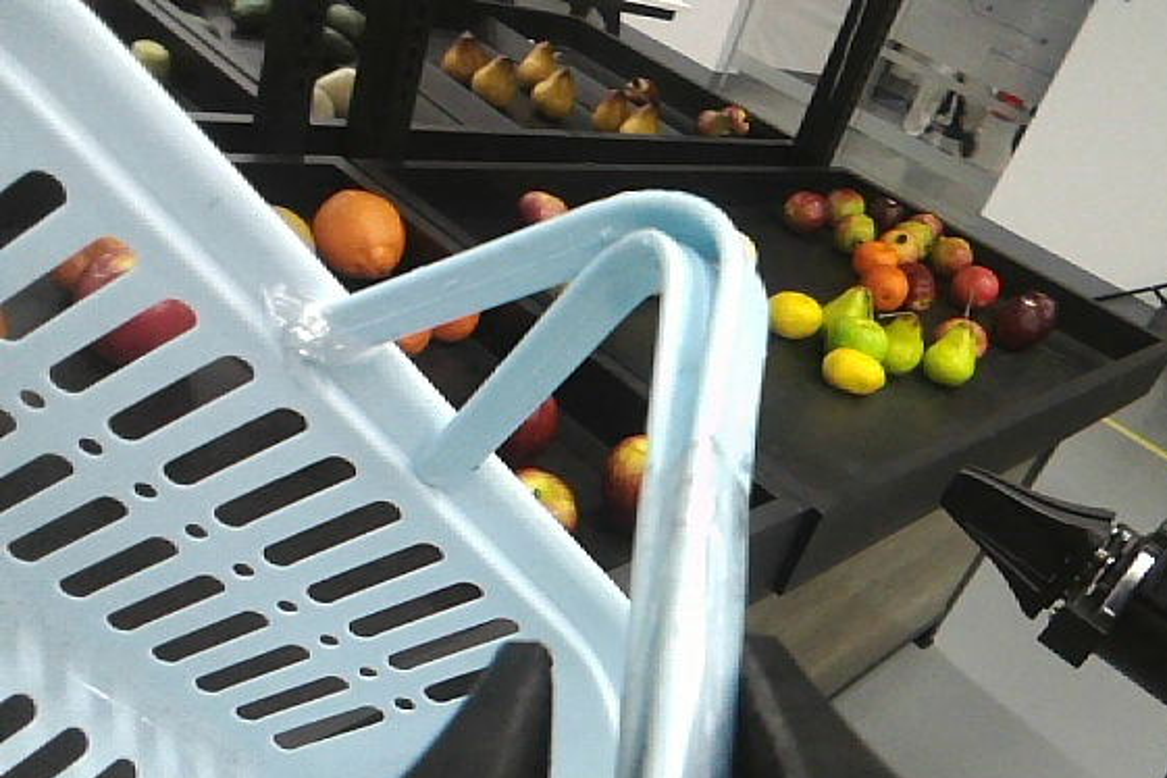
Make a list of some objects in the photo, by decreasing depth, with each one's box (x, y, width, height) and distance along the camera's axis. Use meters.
- brown pear: [516, 40, 44, 49]; 1.932 m
- brown pear: [593, 89, 39, 44]; 1.882 m
- brown pear: [618, 104, 44, 31]; 1.859 m
- brown pear: [441, 31, 50, 52]; 1.820 m
- brown pear: [470, 56, 48, 52]; 1.818 m
- red apple: [782, 189, 50, 44]; 1.794 m
- red apple: [951, 264, 50, 44]; 1.706 m
- orange fruit: [851, 239, 50, 36]; 1.677 m
- orange fruit: [861, 264, 48, 48]; 1.568 m
- green pear: [880, 312, 46, 62]; 1.358 m
- yellow lemon: [770, 291, 54, 48]; 1.354 m
- yellow lemon: [822, 347, 64, 48]; 1.269 m
- orange fruit: [312, 189, 94, 90]; 1.076 m

